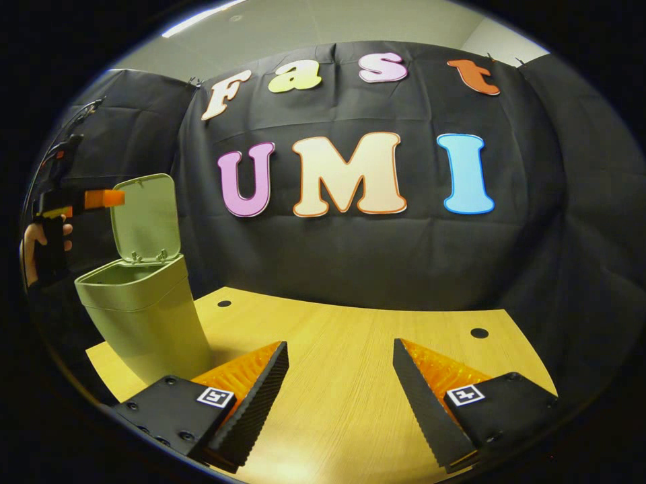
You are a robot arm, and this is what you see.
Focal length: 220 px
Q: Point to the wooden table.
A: (348, 376)
